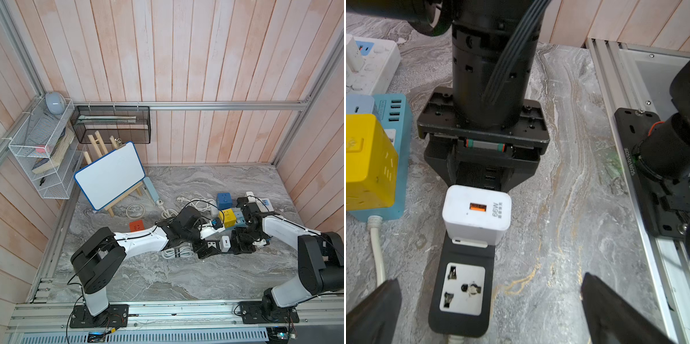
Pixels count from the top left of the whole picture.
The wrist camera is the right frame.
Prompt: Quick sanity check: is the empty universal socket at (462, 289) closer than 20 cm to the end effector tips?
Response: yep

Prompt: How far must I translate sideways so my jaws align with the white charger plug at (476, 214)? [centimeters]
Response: 1.0 left

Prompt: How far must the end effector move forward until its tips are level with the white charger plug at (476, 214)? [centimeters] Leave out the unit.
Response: 5.3

